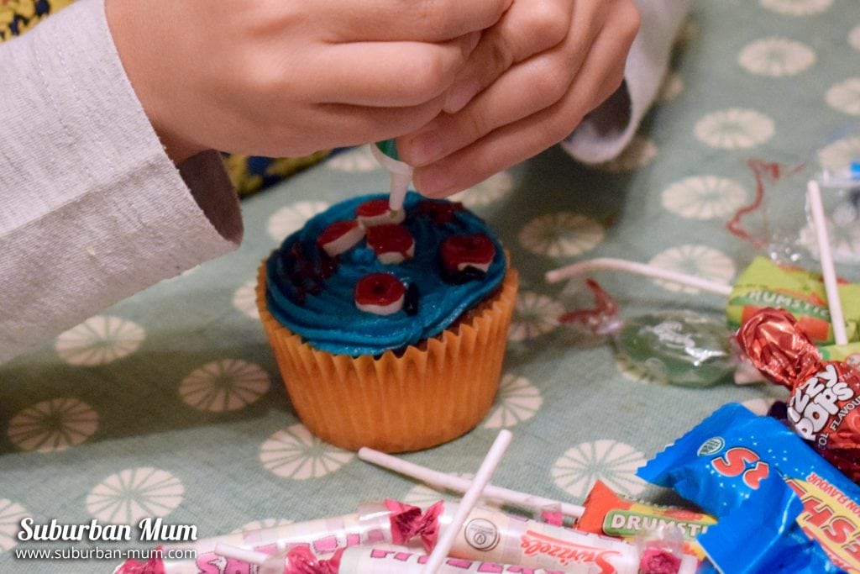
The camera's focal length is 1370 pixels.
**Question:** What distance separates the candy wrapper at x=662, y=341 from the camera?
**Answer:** 0.404 m.

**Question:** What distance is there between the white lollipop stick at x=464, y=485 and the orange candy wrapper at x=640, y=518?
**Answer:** 0.047 m.

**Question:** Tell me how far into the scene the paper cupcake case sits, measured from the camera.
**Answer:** 0.372 m.

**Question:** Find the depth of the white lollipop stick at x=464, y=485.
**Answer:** 0.361 m.

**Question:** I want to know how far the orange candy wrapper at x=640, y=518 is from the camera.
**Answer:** 0.345 m.

